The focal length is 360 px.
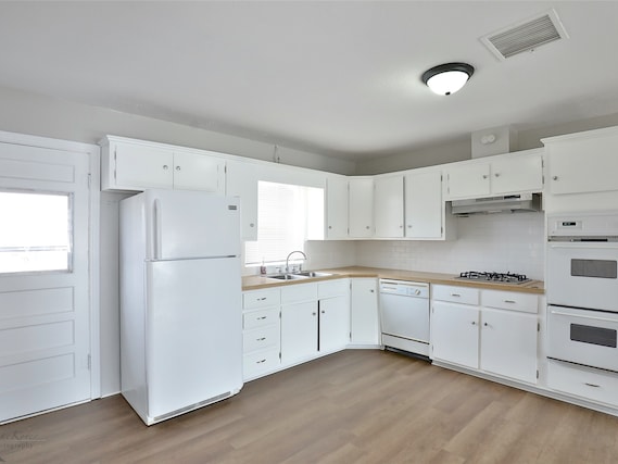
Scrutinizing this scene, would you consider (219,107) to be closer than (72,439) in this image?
No

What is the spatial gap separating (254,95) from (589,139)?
268cm

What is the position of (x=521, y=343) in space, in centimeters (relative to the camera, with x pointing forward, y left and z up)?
(319, -189, -99)

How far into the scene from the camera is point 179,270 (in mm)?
2764

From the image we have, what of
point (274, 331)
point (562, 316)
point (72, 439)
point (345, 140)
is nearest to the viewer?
point (72, 439)

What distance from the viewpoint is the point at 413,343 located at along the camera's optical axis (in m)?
3.97

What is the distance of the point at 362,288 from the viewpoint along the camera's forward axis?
432 cm

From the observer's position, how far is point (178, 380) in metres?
2.74

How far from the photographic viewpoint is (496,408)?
2886mm

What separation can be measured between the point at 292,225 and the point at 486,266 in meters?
2.34

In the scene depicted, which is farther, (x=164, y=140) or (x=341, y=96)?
(x=164, y=140)

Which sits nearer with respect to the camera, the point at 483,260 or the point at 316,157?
the point at 483,260

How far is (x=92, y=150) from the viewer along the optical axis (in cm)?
304

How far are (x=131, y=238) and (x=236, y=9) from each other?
1921mm

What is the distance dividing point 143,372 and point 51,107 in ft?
7.24

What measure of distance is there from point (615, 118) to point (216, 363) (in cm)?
405

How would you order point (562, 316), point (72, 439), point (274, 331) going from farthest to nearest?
point (274, 331) > point (562, 316) > point (72, 439)

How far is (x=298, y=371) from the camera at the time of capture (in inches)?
146

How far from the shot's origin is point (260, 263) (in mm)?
4319

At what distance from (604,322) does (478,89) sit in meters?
2.03

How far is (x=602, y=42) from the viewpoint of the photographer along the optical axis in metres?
2.09

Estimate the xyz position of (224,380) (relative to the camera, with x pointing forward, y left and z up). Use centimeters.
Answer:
(300, 70, -124)

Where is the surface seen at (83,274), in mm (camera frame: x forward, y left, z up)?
(3008, 1881, -353)
